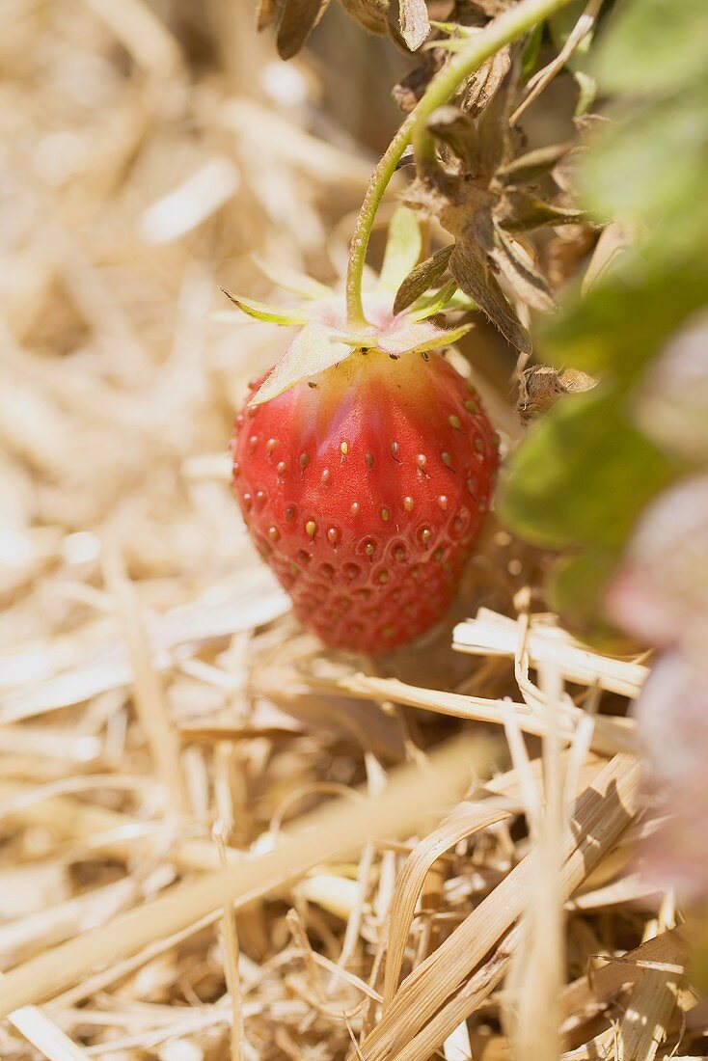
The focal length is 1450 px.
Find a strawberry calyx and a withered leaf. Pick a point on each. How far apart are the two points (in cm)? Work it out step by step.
Strawberry calyx: pixel (335, 326), depth ≈ 15.8 cm
Withered leaf: pixel (498, 123), depth ≈ 14.4 cm
Difference across the image ≈ 2.5 cm
Depth difference = 15.8 - 14.4 = 1.4 cm
Distance = √(difference across the image² + depth difference²) = √(2.5² + 1.4²) = 2.9 cm
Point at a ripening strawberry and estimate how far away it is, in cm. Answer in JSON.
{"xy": [367, 452], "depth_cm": 15.3}
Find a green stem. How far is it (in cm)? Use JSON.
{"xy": [368, 222], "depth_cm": 14.7}
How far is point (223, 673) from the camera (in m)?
0.199
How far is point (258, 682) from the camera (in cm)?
19.5
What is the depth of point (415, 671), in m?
0.183
